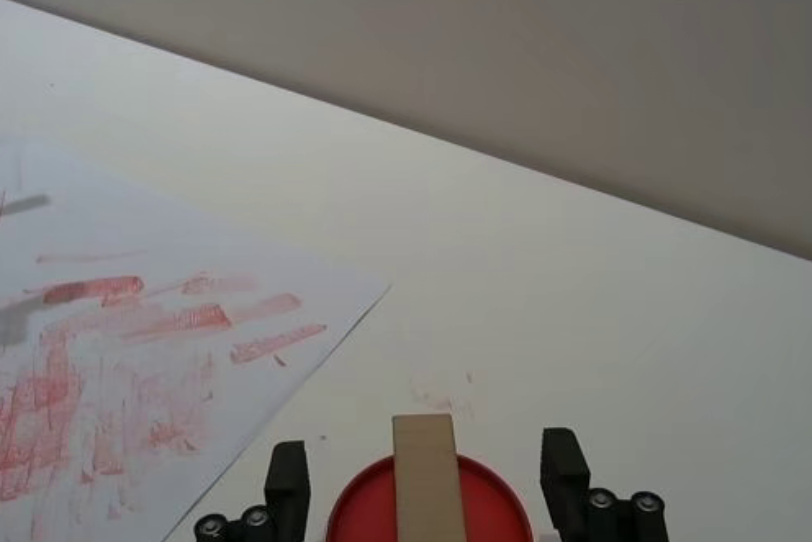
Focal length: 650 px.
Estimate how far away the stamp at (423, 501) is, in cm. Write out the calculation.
Real size ~ 1.6 cm
Edges: (397, 503), (462, 499)
Apparent size = sqrt((462 - 397)**2 + (503 - 499)**2) = 65 px
Distance from the camera = focal length * real size / apparent size = 650 * 1.6 / 65 = 16.0 cm
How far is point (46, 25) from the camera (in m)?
0.499
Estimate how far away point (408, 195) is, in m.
0.345
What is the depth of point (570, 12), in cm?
32.9
